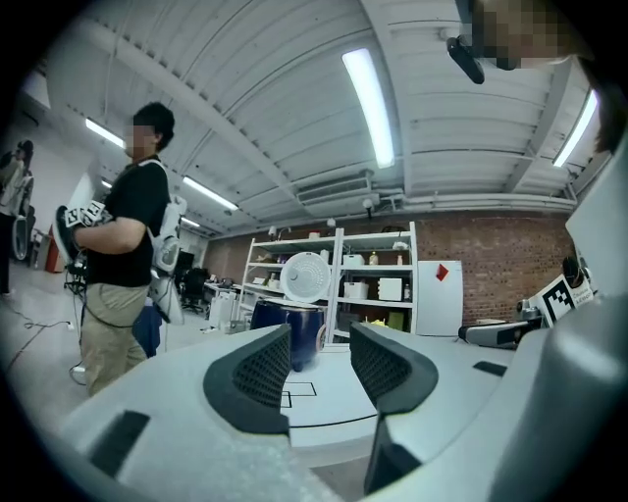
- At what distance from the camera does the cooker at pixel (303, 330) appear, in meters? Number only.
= 0.44
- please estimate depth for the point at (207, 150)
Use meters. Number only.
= 1.76
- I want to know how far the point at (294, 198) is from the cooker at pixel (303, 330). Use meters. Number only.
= 2.56
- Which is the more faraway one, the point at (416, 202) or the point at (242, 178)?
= point at (242, 178)
